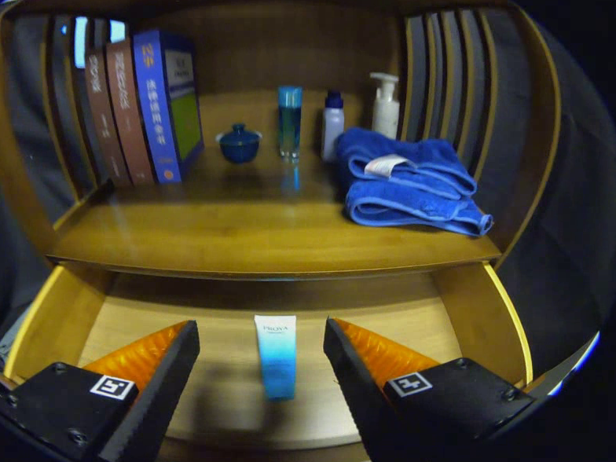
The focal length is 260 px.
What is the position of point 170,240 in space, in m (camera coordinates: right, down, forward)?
(-0.139, 0.012, 0.235)

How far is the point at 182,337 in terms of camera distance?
0.373 feet

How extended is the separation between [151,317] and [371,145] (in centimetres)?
36.9

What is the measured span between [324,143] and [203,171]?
212mm

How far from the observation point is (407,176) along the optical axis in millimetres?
258

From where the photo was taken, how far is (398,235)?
10.27 inches

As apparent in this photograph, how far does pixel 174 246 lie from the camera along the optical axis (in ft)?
0.744

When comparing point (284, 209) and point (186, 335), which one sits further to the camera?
point (284, 209)

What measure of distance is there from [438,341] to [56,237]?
0.494 metres

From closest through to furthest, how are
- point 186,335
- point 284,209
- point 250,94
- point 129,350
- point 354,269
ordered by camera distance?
point 129,350 < point 186,335 < point 354,269 < point 284,209 < point 250,94

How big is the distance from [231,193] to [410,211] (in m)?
0.220

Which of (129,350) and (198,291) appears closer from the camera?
(129,350)

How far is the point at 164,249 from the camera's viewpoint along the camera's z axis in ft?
0.729

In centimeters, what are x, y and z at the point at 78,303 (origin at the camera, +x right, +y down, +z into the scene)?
(-27.1, 10.8, 20.8)

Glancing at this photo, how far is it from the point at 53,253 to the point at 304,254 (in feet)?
0.934

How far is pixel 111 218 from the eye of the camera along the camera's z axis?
26.1cm

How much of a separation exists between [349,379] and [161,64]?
41.6cm

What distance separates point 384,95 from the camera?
0.373 m

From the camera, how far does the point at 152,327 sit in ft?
0.827

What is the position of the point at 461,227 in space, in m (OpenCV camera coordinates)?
(0.184, -0.003, 0.266)

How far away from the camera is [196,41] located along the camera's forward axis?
32.9 centimetres

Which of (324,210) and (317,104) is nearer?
(324,210)

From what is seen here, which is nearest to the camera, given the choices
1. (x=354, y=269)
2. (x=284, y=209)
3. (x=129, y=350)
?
(x=129, y=350)
